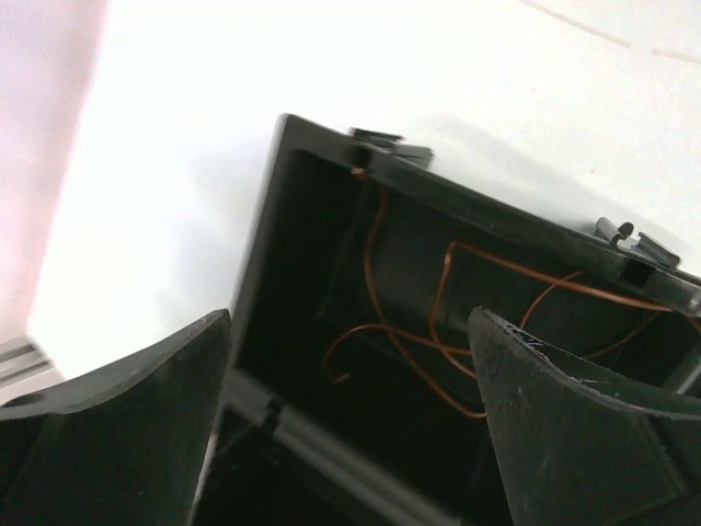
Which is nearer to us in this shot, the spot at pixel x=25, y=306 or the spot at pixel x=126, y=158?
the spot at pixel x=126, y=158
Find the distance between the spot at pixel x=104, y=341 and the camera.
36.0 centimeters
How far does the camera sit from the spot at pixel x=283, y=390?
19.0 centimeters
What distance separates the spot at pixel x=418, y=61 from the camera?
20.5 centimeters
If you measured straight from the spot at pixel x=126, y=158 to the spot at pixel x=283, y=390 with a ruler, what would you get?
21.8 centimeters
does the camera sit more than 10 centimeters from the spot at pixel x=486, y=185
yes
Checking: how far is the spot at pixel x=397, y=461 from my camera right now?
17.4 centimeters
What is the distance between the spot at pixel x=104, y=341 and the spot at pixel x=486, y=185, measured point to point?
33.2 centimeters
